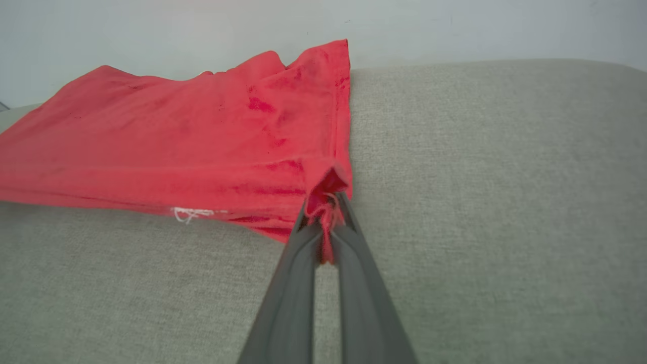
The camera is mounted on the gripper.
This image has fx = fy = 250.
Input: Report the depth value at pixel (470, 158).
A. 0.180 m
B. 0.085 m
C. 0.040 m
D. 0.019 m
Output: A. 0.180 m
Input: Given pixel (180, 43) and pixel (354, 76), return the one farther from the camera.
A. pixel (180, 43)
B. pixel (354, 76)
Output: A. pixel (180, 43)
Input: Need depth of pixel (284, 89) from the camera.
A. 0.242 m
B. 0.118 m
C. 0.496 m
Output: A. 0.242 m
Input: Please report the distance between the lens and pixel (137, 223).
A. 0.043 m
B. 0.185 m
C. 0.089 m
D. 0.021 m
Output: B. 0.185 m
